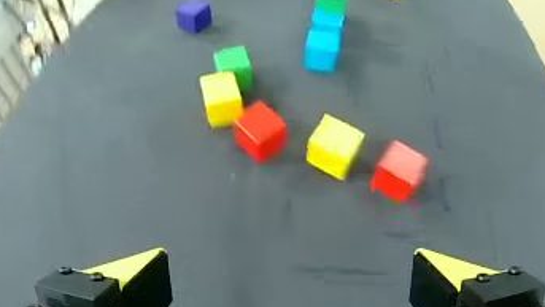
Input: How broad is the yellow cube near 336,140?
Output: About 1.4 in
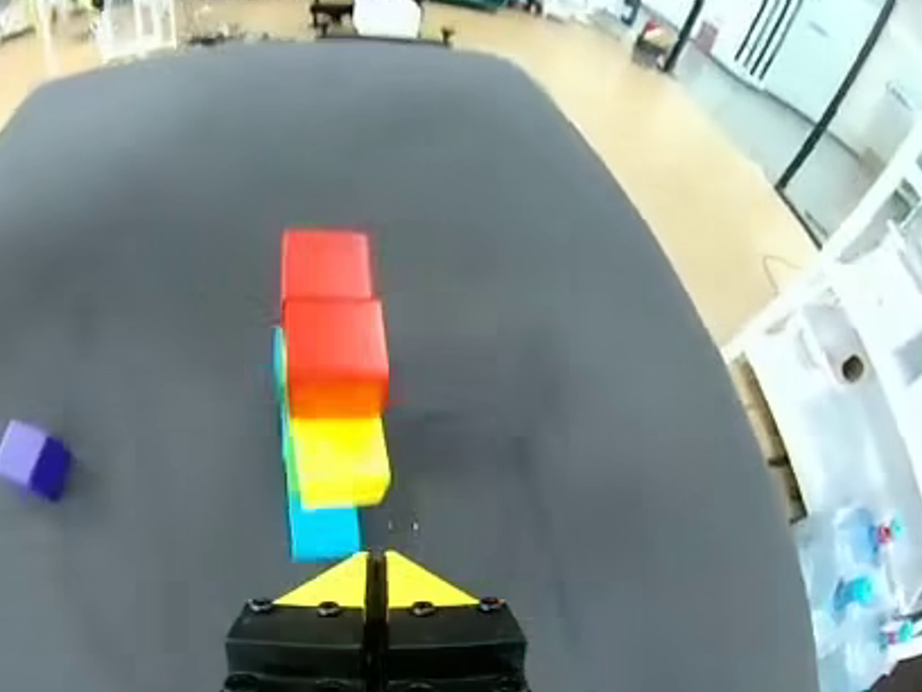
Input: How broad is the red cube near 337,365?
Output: About 1.1 in
